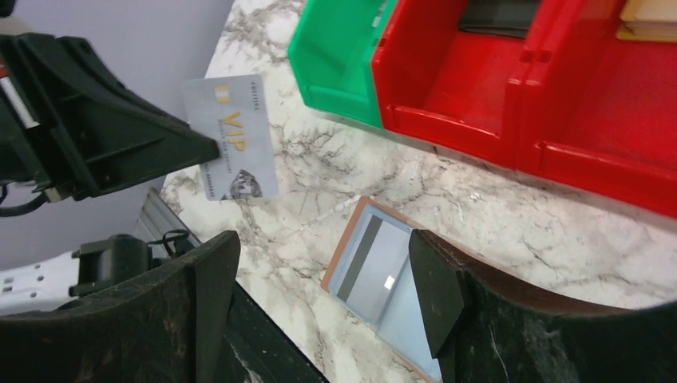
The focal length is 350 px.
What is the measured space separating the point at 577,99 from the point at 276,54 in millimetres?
404

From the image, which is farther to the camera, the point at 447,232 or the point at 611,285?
the point at 447,232

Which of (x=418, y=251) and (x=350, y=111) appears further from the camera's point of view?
(x=350, y=111)

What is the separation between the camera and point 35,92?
19.9 cm

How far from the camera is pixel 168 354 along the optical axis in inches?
3.46

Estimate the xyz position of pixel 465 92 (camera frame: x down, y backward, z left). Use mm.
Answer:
(-88, -299, -108)

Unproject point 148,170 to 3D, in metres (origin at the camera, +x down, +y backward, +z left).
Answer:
(-0.016, -0.233, 0.131)

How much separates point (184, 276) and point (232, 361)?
385 millimetres

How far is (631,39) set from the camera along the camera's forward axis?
226 millimetres

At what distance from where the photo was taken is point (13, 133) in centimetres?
19.7

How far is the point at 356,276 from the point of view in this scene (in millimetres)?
321

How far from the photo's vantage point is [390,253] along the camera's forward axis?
0.996 ft

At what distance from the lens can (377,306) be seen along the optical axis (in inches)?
11.86

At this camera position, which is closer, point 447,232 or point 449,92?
point 447,232

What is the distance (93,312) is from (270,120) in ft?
1.454

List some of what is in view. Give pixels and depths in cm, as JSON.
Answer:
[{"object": "silver card", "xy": [231, 136], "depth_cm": 23.6}]

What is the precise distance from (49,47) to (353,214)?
25.8 centimetres

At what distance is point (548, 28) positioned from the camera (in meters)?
0.191
